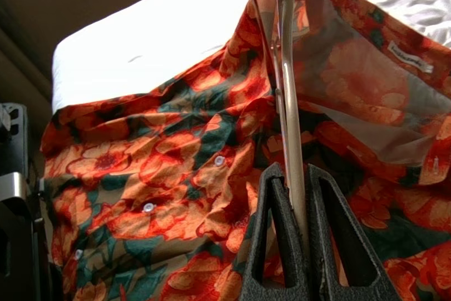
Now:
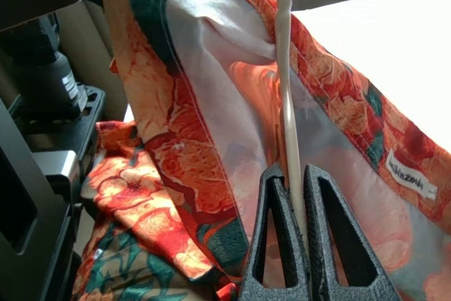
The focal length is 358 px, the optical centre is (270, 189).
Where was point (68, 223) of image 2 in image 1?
[36, 239]
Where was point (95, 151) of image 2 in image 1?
[38, 164]
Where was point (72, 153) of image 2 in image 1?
[17, 174]
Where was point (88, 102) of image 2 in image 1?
[12, 120]
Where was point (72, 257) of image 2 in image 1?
[49, 267]
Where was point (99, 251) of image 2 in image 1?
[79, 251]
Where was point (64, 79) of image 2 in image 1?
out of view
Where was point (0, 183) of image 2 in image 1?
out of view
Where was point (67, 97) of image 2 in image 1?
out of view
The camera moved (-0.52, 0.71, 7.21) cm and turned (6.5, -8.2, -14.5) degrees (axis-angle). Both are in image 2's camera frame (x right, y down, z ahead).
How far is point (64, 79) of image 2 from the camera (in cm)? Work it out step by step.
Same point in image 1: out of view, so can't triangulate
Depth by eye ≈ 58.4 cm
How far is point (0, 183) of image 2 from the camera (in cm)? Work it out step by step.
Same point in image 1: out of view, so can't triangulate
Depth by eye ≈ 35.8 cm
